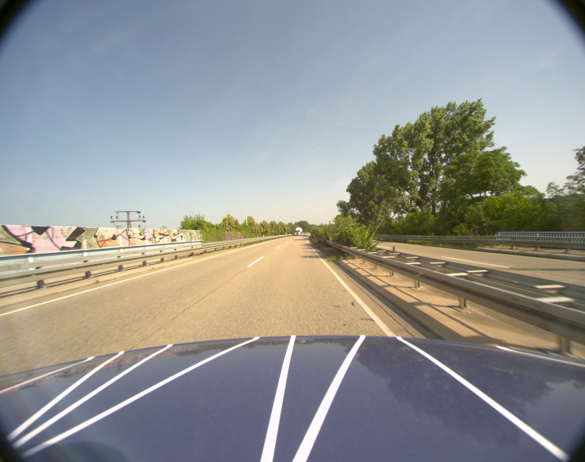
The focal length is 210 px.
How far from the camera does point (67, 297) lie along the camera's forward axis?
5.73 m

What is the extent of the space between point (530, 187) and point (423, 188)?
1541cm

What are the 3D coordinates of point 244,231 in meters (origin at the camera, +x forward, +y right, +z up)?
(38.32, -9.26, 0.39)

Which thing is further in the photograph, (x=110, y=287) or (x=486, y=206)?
(x=486, y=206)

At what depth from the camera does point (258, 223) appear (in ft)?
258

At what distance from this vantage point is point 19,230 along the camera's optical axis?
301 inches

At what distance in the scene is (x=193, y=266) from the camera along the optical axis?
36.1 ft

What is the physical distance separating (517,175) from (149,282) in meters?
34.0

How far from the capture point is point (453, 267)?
10.1 metres

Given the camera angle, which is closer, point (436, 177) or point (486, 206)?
point (486, 206)

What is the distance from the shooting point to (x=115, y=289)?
255 inches

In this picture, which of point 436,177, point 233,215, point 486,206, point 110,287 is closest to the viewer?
point 110,287

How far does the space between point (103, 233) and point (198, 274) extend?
6.85m

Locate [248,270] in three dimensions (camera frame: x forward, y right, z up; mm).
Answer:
(9388, -2046, -1684)

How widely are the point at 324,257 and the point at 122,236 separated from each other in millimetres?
12224

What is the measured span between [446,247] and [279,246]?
1637 cm

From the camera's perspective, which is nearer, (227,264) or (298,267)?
(298,267)

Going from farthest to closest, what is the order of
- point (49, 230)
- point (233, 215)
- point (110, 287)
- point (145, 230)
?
1. point (233, 215)
2. point (145, 230)
3. point (49, 230)
4. point (110, 287)

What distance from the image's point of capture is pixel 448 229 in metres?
25.4

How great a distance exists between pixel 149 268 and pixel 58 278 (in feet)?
13.0

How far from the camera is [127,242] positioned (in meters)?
12.4

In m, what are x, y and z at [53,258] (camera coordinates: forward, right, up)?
(8.64, -10.11, -1.05)

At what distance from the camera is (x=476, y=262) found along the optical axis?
11.2 m
